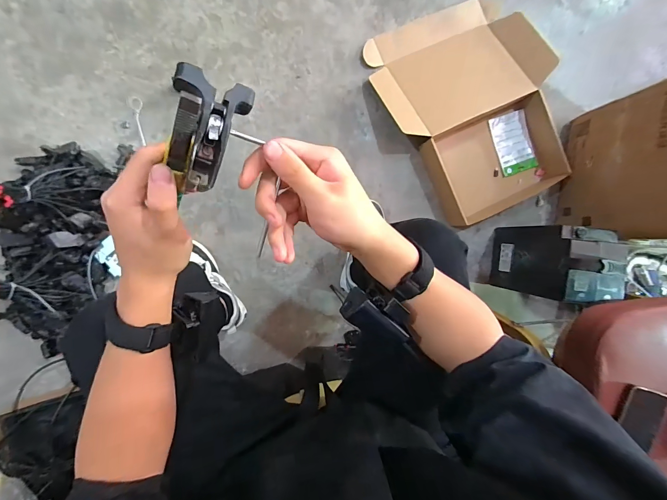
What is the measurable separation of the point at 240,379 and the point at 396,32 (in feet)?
3.252

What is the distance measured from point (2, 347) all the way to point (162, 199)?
0.987 metres

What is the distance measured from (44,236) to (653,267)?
5.574ft

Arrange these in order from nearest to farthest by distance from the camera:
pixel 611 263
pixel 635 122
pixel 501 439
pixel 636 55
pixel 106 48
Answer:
pixel 501 439 → pixel 611 263 → pixel 635 122 → pixel 106 48 → pixel 636 55

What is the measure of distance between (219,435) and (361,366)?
0.216m

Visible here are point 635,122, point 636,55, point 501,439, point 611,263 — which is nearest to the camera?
point 501,439

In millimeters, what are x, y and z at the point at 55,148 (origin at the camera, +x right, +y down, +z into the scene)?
(-681, -248, 777)

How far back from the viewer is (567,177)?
93.6 centimetres

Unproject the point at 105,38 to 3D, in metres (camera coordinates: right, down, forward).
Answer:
(-0.600, -0.556, 0.833)

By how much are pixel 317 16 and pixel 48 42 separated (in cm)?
68.6

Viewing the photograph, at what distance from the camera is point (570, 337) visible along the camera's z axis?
0.569 m

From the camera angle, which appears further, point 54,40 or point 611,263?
point 54,40

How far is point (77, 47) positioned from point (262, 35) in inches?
18.89

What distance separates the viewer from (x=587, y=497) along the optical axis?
0.747 ft

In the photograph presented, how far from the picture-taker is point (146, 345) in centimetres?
28.9

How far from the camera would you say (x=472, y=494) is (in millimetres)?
242

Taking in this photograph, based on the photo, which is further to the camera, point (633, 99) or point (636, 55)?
point (636, 55)

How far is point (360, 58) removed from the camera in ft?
2.954

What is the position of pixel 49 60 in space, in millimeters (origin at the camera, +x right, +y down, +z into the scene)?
(-727, -486, 811)

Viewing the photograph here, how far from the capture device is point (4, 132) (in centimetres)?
79.6

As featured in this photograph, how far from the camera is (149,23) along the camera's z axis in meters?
0.821

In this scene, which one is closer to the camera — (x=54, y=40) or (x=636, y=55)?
(x=54, y=40)

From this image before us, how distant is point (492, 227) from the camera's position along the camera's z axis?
0.995 meters
